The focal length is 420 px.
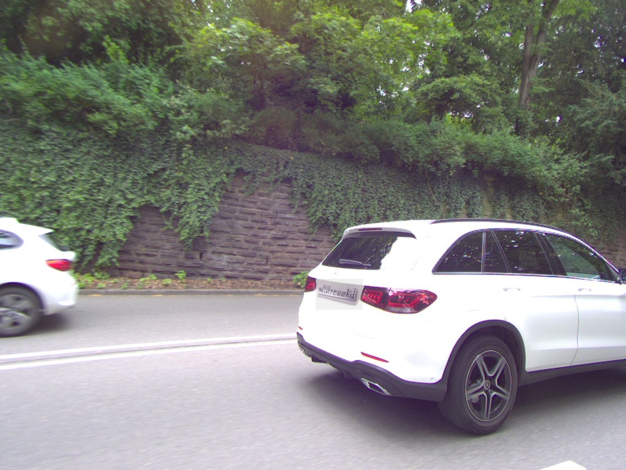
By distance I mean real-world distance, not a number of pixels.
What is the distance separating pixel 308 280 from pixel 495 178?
1419cm

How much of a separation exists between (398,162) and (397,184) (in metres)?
0.95

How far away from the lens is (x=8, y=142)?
8780 mm

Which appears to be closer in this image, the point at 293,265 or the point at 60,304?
the point at 293,265

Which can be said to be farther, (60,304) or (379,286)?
(60,304)

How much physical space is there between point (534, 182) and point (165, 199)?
13.2m

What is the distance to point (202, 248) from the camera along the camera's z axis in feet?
35.8

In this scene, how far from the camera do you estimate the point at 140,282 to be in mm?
9417

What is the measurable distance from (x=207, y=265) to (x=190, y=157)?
2739mm

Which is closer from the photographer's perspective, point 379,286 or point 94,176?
point 379,286

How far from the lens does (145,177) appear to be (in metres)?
10.2

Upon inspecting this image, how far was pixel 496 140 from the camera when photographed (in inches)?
556

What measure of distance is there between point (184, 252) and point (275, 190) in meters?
3.01

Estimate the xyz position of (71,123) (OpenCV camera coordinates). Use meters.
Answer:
(-5.60, -2.48, 9.53)

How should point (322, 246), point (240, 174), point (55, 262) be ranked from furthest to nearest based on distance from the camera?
point (240, 174)
point (55, 262)
point (322, 246)

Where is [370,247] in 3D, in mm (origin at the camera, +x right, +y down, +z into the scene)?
(415, 89, 3010)

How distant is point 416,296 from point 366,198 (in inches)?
393

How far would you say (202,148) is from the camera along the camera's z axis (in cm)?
1080

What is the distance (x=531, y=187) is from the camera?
51.8 ft

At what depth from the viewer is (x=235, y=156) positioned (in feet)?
36.7

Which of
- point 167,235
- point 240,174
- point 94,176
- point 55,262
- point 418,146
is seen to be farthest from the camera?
point 418,146

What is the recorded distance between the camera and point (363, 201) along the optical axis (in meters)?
12.7

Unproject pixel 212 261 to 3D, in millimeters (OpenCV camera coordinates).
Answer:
(-2694, 686, 11066)
